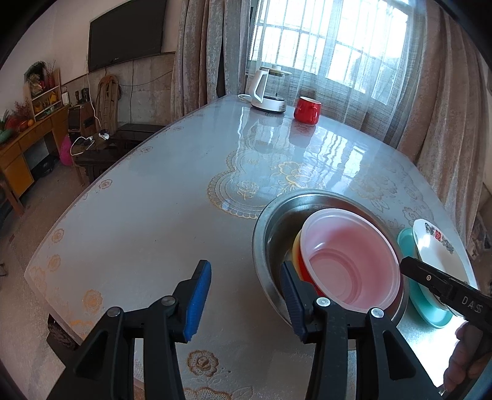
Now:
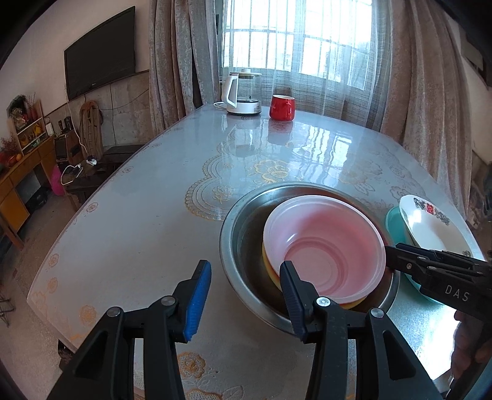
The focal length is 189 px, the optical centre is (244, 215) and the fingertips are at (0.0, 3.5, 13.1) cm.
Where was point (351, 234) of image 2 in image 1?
[370, 251]
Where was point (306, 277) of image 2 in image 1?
[324, 286]
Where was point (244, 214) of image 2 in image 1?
[276, 215]
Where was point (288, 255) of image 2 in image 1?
[310, 261]
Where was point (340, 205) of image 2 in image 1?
[365, 222]
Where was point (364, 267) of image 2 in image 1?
[378, 285]
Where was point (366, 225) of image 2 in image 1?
[386, 245]
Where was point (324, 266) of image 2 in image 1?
[340, 278]
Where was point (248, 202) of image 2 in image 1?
[281, 205]
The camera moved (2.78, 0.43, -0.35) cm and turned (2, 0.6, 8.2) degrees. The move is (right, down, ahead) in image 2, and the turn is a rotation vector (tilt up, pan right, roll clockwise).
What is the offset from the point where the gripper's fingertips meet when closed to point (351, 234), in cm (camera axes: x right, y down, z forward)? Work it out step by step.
In image 1: (370, 251)
Lens distortion: too large to triangulate
Depth ≈ 17.3 cm
Right of the camera ≈ 11.0 cm
Down from the camera ≈ 2.0 cm
From the fingertips = (right, down, depth) − fingertips = (11.0, 2.0, 17.3) − (0.0, 3.5, 13.1) = (11.0, -1.5, 4.2) cm
Would closing now pinch that exact spot? no
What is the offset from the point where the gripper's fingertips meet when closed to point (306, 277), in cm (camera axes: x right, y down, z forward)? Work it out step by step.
In image 1: (324, 286)
Lens distortion: too large to triangulate
Depth ≈ 17.3 cm
Right of the camera ≈ 6.1 cm
Down from the camera ≈ 6.2 cm
From the fingertips = (right, down, depth) − fingertips = (6.1, 6.2, 17.3) − (0.0, 3.5, 13.1) = (6.1, 2.7, 4.2) cm
Would closing now pinch that exact spot? no
